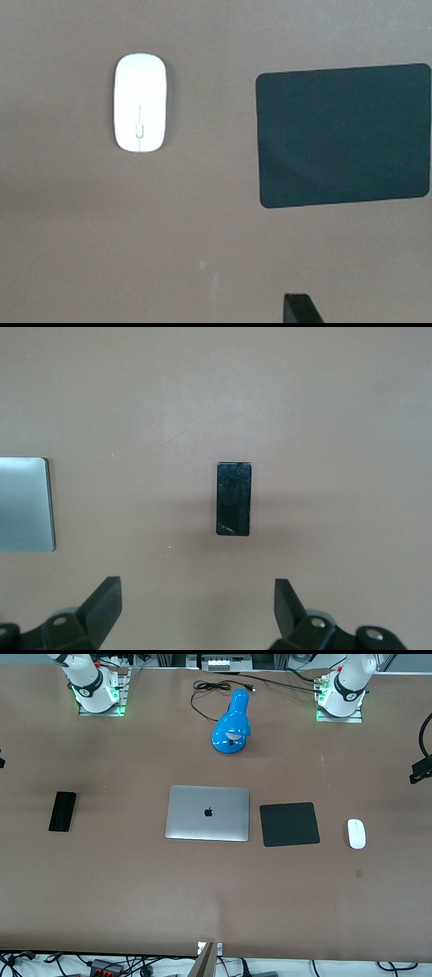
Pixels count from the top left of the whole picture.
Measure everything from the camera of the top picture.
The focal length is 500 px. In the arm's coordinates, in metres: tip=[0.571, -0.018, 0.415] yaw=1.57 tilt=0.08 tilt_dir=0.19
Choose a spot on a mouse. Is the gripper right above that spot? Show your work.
Mouse: pixel (141, 104)
Spot straight below the gripper: (155, 110)
Offset right in the picture ≈ -0.015 m
Offset up in the picture ≈ 0.008 m
Picture right, in the arm's axes = (cos(yaw), sin(yaw)) = (cos(1.57), sin(1.57)) = (0.001, 1.000)
Picture up, in the arm's axes = (-sin(yaw), cos(yaw)) = (-1.000, 0.001)
Move = offset right × picture right + offset up × picture up = -0.015 × (0.001, 1.000) + 0.008 × (-1.000, 0.001) = (-0.008, -0.015) m
New position = tip + move = (0.571, -0.018) + (-0.008, -0.015) = (0.563, -0.033) m
Distance to move = √((-0.008)² + (-0.015)²) = 0.017 m
Lined up (within 0.02 m)? 0.017 < 0.02, so yes
